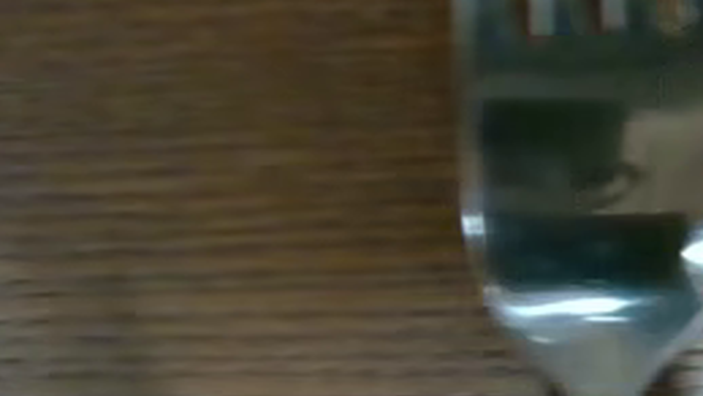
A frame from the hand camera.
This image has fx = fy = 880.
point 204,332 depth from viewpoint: 106 millimetres.
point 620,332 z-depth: 85 millimetres.
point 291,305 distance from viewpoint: 104 millimetres.
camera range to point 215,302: 105 millimetres.
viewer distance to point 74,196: 105 millimetres.
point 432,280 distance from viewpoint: 102 millimetres.
